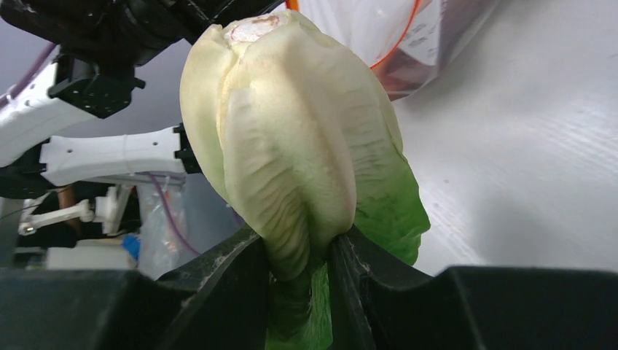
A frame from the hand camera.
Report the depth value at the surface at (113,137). 49.7 centimeters
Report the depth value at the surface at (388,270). 7.4 centimeters
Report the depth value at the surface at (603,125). 24.9 centimeters
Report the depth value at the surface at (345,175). 10.1 centimeters
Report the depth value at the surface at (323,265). 11.6 centimeters
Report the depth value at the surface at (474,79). 32.8 centimeters
